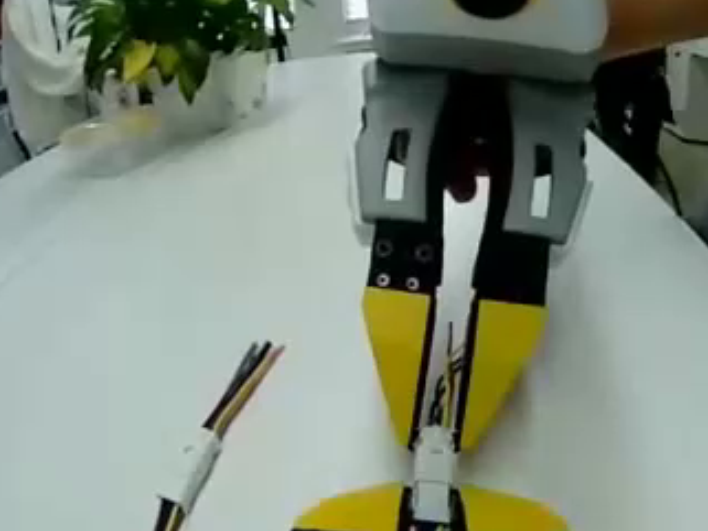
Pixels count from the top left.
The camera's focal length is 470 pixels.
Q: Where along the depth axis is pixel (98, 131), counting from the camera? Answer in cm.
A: About 59.8 cm.
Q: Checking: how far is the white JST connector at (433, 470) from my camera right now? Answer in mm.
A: That's 124 mm.
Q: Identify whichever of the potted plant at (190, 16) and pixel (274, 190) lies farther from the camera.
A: The potted plant at (190, 16), I'd say.
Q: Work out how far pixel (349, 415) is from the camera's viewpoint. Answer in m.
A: About 0.181 m.
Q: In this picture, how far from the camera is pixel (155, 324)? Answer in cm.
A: It's 25.7 cm away.
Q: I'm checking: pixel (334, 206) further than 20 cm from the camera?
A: Yep
